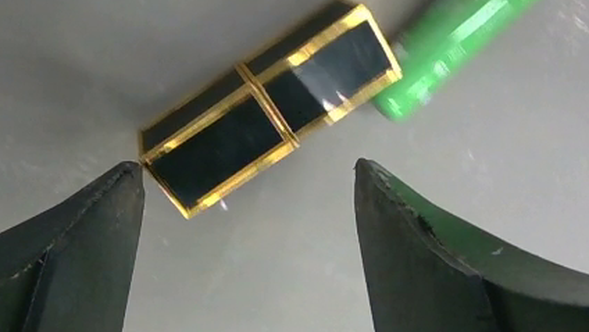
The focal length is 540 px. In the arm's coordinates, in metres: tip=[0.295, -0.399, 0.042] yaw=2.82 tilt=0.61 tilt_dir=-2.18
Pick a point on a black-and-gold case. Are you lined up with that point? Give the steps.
Black-and-gold case: pixel (271, 109)
Going straight down, the gripper lands at: (242, 164)
Error right in the picture ~ 0.008 m
Error up in the picture ~ 0.016 m
Picture right, in the arm's axes = (cos(yaw), sin(yaw)) = (cos(2.82), sin(2.82)) = (-0.949, 0.316)
Picture up, in the arm's axes = (-sin(yaw), cos(yaw)) = (-0.316, -0.949)
Move = error right * picture right + error up * picture up = 0.008 * (-0.949, 0.316) + 0.016 * (-0.316, -0.949) = (-0.013, -0.013) m
New position = tip + move = (0.295, -0.399) + (-0.013, -0.013) = (0.282, -0.412) m
Distance to move = sqrt((-0.013)**2 + (-0.013)**2) = 0.018 m
Lined up (within 0.02 m)? 0.018 < 0.02, so yes
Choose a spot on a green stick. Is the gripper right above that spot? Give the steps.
Green stick: pixel (468, 21)
Going straight down, the gripper lands at: (242, 164)
Error right in the picture ~ 0.067 m
Error up in the picture ~ 0.038 m
Picture right, in the arm's axes = (cos(yaw), sin(yaw)) = (cos(2.82), sin(2.82)) = (-0.949, 0.316)
Picture up, in the arm's axes = (-sin(yaw), cos(yaw)) = (-0.316, -0.949)
Move = error right * picture right + error up * picture up = 0.067 * (-0.949, 0.316) + 0.038 * (-0.316, -0.949) = (-0.076, -0.015) m
New position = tip + move = (0.295, -0.399) + (-0.076, -0.015) = (0.219, -0.414) m
Distance to move = sqrt((-0.076)**2 + (-0.015)**2) = 0.077 m
Lined up (within 0.02 m)? 0.077 >= 0.02, so no
